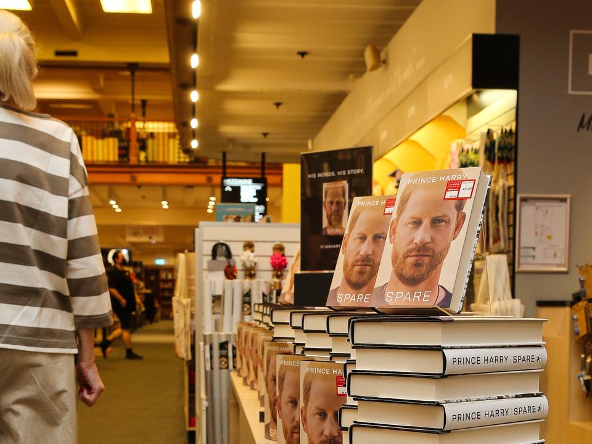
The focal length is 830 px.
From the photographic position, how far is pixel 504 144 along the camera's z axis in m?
4.67

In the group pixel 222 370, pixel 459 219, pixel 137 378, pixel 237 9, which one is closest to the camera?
pixel 459 219

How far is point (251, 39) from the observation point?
24.6 ft

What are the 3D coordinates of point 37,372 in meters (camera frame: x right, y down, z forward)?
(-0.55, 0.32, 1.78)

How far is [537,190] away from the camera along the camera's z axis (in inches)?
182

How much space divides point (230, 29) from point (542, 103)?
3435 mm

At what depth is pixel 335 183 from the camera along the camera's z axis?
8.49ft

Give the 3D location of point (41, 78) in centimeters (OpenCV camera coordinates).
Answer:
(-543, -308, 1789)

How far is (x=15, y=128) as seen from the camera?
72.4 inches

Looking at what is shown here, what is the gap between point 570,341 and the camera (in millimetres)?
4412

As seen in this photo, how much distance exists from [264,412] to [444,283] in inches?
37.7

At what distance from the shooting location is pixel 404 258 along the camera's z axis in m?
1.41

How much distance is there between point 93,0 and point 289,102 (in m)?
4.33

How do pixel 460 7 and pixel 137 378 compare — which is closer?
pixel 460 7

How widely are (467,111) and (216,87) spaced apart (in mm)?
4870

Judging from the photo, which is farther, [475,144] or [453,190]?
[475,144]

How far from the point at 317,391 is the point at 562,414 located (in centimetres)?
327

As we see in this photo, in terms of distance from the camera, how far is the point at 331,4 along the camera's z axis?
6459mm

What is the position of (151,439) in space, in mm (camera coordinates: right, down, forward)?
(-1080, 1626, 6225)

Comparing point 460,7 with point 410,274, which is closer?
point 410,274

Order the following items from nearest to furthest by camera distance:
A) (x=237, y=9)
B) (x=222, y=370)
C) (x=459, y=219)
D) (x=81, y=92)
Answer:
1. (x=459, y=219)
2. (x=222, y=370)
3. (x=237, y=9)
4. (x=81, y=92)

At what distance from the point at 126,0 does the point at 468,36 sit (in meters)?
7.18

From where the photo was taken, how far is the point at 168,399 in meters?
8.47
